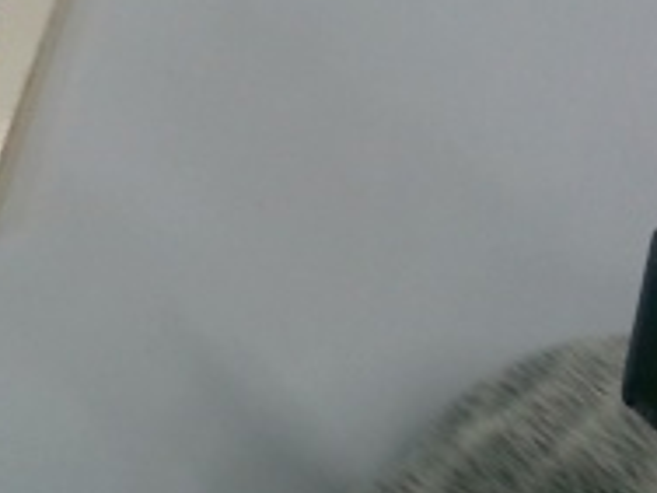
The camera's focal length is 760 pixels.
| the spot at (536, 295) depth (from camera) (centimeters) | 19.7 |
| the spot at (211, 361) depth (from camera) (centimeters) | 17.1 |
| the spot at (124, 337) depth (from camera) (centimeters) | 16.8 |
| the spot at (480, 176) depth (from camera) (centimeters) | 20.8 |
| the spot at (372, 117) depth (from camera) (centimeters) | 20.9 |
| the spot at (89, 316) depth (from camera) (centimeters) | 16.8 |
